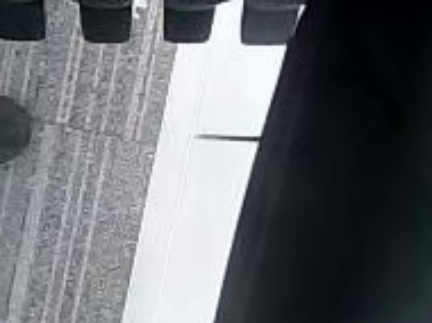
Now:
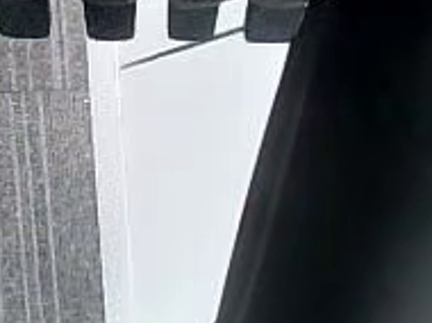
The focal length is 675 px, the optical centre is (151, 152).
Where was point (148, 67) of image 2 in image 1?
[222, 144]
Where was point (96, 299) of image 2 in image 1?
out of view
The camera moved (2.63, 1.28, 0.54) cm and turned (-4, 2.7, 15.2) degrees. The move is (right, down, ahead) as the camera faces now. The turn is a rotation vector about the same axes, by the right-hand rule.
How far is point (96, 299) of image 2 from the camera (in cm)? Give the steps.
Match in image 1: out of view, so can't triangulate
Estimated depth ≈ 66.9 cm
